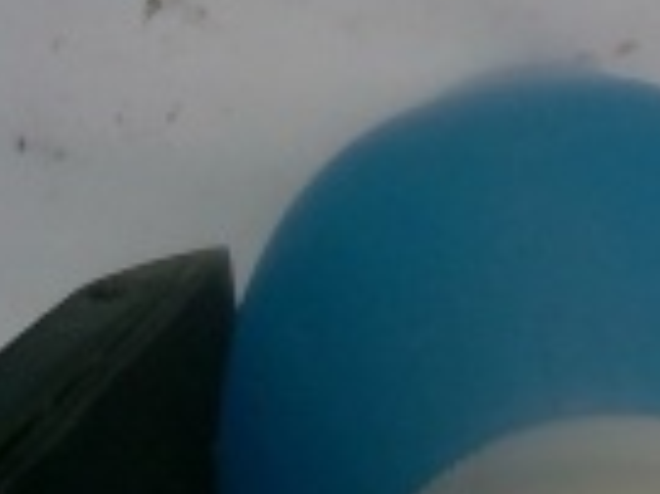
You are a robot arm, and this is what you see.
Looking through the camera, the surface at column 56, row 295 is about 24.2 cm away.
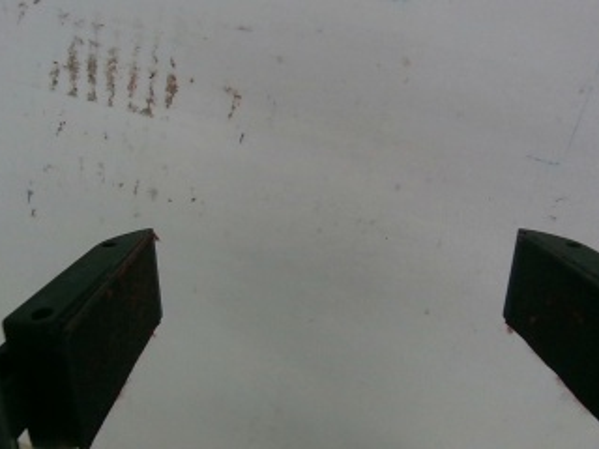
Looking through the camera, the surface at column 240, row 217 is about 20.6 cm away.
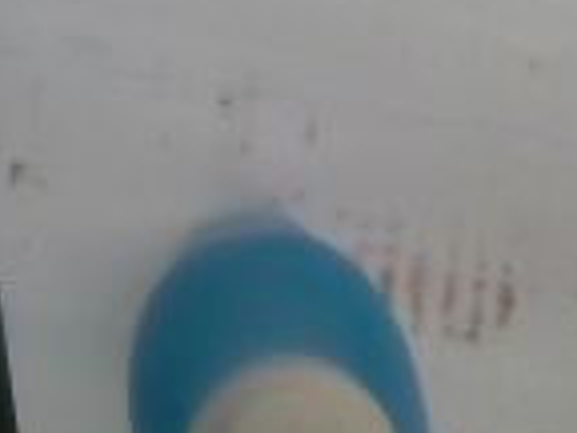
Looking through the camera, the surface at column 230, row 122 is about 29.8 cm away.
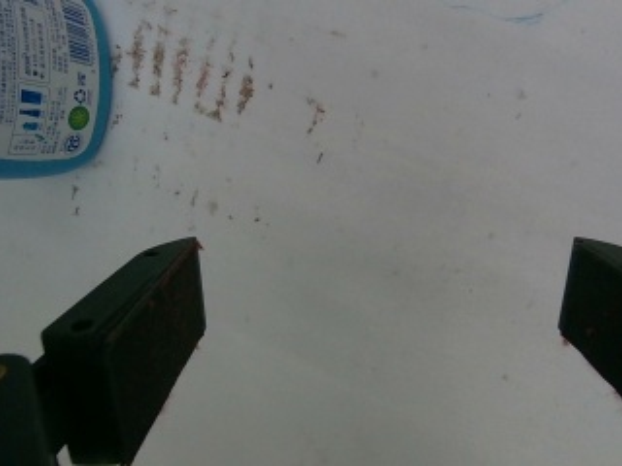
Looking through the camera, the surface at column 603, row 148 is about 15.2 cm away.
